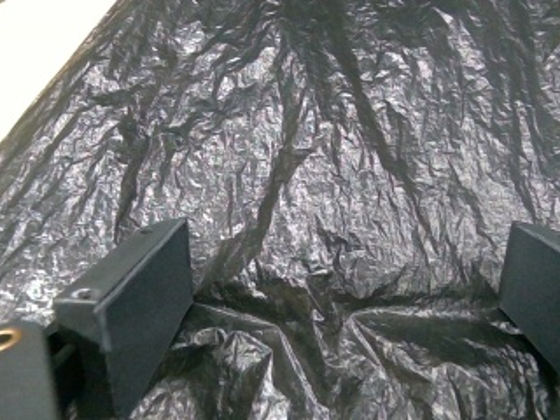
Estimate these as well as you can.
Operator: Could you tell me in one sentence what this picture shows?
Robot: A crinkled, shiny black plastic sheet or bag fills most of the view, with dark gripper jaws at the lower left and right edges and a bright white patch in the top left corner.
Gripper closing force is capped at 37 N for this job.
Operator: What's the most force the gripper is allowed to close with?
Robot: 37 N
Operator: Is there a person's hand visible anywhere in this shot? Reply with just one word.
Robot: No
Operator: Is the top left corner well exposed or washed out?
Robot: Washed out, nearly pure white
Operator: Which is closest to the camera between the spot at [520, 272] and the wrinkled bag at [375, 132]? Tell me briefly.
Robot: Should be the spot at [520, 272].
